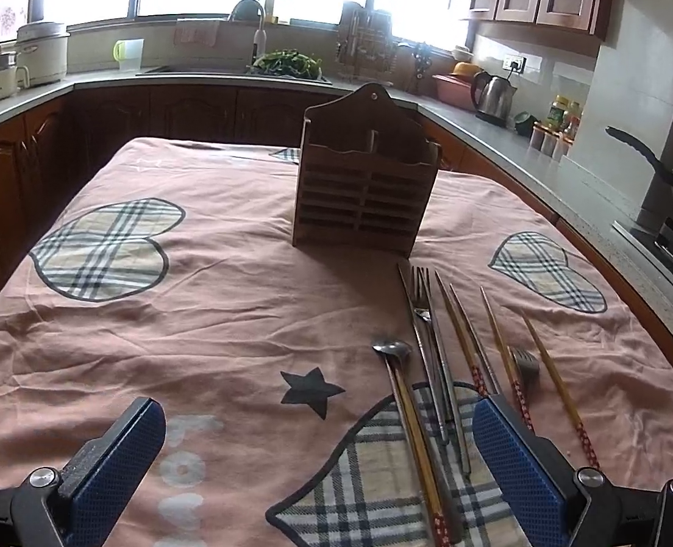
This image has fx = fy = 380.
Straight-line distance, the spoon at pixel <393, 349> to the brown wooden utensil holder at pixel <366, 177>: 18.1 centimeters.
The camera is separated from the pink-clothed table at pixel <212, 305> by 30.5 centimeters.
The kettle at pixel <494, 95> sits 141.3 centimeters from the camera.
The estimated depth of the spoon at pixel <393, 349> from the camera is 30.2 centimeters.
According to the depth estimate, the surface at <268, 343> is 28.4 centimeters from the camera.
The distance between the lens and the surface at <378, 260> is 42.0 centimeters.
